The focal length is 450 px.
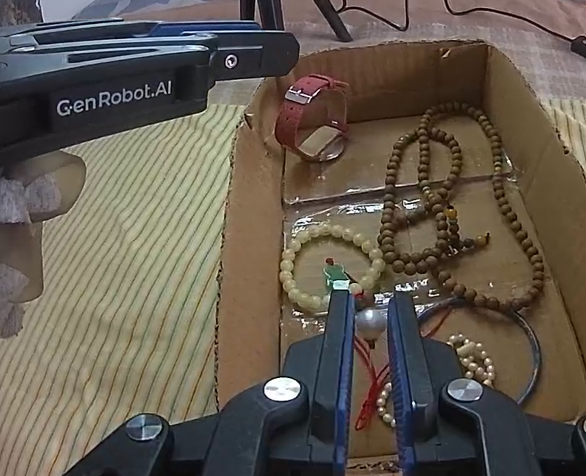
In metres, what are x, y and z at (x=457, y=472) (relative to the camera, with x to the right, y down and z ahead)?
(0.025, 0.039, 0.063)

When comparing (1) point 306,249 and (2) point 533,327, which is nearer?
(2) point 533,327

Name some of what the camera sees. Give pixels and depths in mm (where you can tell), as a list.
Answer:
- dark bangle (534,356)
- cream bead bracelet (330,262)
- long brown bead necklace (446,189)
- shallow cardboard box (576,175): 191 mm
- silvery pearl (368,323)
- small pearl bracelet (468,360)

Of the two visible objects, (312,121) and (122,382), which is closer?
(122,382)

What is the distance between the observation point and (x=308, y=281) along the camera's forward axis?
0.258 metres

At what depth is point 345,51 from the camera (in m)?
0.297

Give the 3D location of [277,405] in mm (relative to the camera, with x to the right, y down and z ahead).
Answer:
(-3, 29, 75)

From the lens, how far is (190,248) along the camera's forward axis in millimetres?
295

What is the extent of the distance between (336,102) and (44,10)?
2.502 ft

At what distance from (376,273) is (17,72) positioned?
0.202 meters

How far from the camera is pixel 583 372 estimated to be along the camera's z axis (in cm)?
18.1

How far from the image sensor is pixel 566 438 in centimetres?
6.1

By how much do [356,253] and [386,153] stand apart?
3.30 inches

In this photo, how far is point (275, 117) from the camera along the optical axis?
30.9 centimetres

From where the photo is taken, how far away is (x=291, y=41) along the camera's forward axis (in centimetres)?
17.2

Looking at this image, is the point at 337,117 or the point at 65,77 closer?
the point at 65,77

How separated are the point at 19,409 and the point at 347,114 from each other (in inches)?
12.76

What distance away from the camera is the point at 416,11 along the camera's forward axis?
17.65 inches
